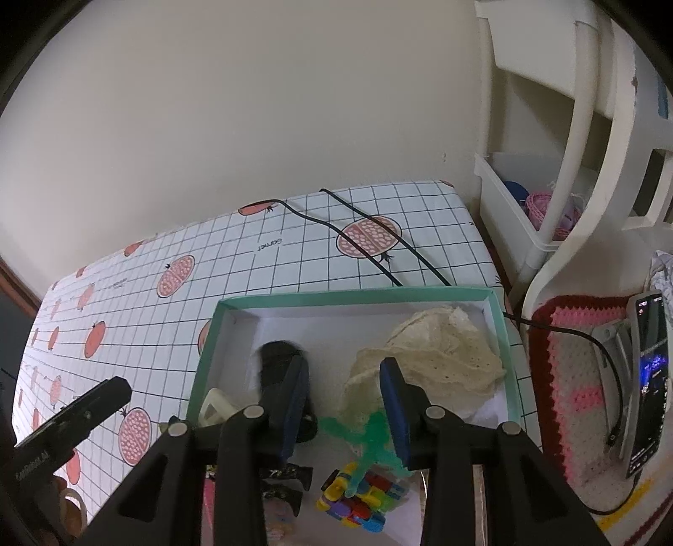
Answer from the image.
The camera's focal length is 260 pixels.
Say the depth of pixel (505, 176). Answer in a sentence.
Pixel (505, 176) has a depth from the camera of 33.7 cm.
From where the camera is, is the mint-rimmed box located at (353, 296) the more distant one compared to the white plastic rack located at (522, 219)? True or false?
False
Next: the cream clip located at (217, 405) or the white gridded cloth located at (295, 261), which is closer to the camera? Answer in a sentence.
In the depth comparison of the cream clip located at (217, 405) and the white gridded cloth located at (295, 261), the closer one is the cream clip.
How far does the camera sit from pixel (263, 140)? Answer in a sentence.
Pixel (263, 140) appears at a camera distance of 33.3 cm.
Camera-to-pixel (180, 253) range? Answer in a sentence.
In this image, the depth of pixel (180, 253) is roughly 32.6 cm.
Can you tell me which is farther away, pixel (129, 290) or pixel (473, 337)? Answer in a sentence.
Of pixel (129, 290) and pixel (473, 337), the one sitting further away is pixel (129, 290).
